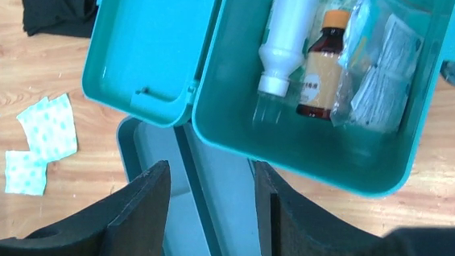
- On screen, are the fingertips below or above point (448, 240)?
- above
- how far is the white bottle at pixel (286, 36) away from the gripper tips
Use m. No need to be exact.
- 0.21 m
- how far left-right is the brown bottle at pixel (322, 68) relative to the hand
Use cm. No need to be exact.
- right: 9 cm
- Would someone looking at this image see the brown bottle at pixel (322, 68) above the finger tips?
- yes
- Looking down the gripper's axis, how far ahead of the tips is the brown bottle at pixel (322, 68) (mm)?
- 154 mm
